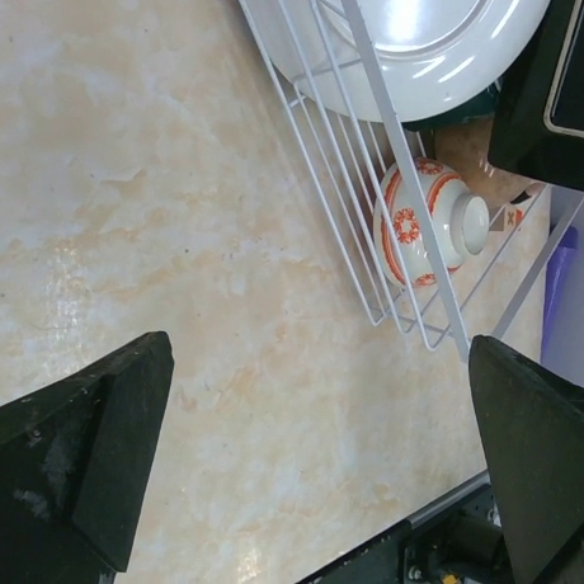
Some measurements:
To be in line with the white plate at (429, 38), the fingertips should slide 0.07 meters to the right.
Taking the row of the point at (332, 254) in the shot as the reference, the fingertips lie below it.
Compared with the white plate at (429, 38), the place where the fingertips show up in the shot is lower.
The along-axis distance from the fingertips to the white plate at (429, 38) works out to 0.24 meters.
